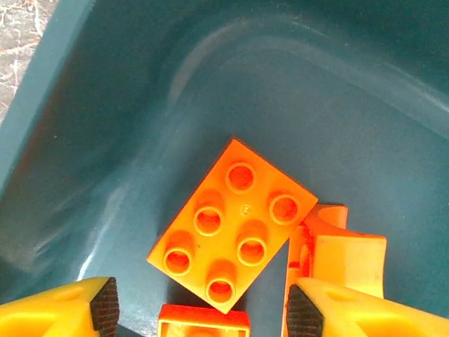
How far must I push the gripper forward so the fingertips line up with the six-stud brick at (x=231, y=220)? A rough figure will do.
About 2 cm
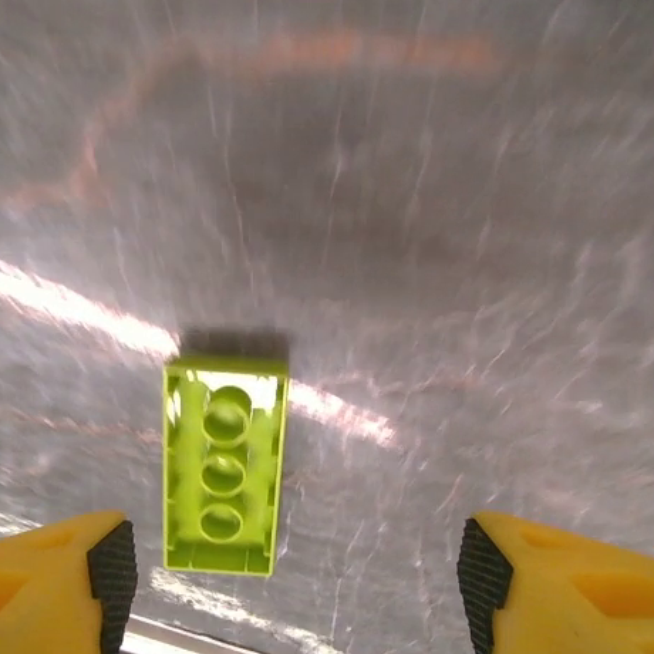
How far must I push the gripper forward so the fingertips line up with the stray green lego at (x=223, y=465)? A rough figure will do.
About 5 cm
